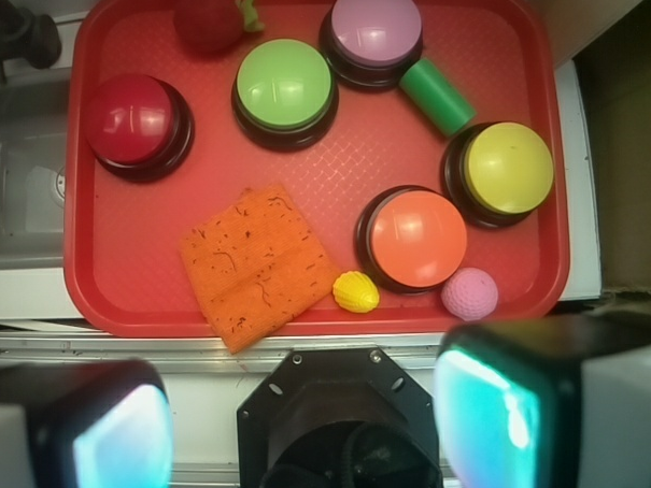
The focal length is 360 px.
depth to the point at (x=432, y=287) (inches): 10.8
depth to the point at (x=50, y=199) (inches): 11.6
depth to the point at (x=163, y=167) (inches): 11.2
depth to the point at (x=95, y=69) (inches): 11.5
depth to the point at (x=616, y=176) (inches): 12.1
